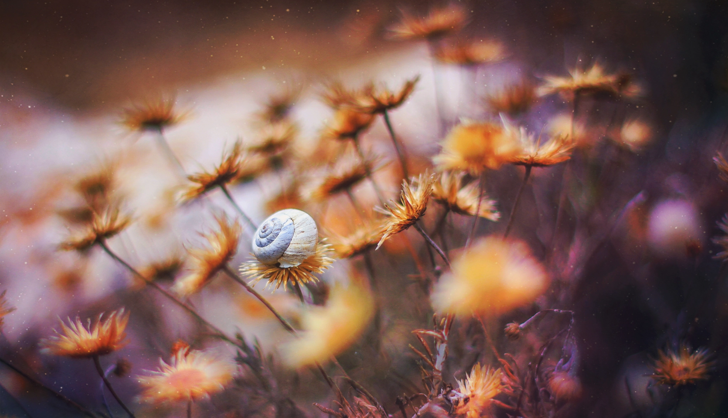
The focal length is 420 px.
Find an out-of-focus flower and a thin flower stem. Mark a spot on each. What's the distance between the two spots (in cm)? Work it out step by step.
Out-of-focus flower: at (490, 279), depth ≈ 8.7 cm
Thin flower stem: at (164, 293), depth ≈ 9.2 cm
Gap across the image ≈ 7.0 cm
Depth gap = 9.2 - 8.7 = 0.5 cm
Straight-line distance = sqrt(gap across the image^2 + depth gap^2) = sqrt(7.0^2 + 0.5^2) = 7.0 cm
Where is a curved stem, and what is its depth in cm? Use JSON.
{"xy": [517, 201], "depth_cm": 9.4}
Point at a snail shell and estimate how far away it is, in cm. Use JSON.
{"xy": [285, 238], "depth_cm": 8.1}
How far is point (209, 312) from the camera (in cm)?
9.1
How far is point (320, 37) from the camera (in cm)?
10.5
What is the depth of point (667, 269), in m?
0.094
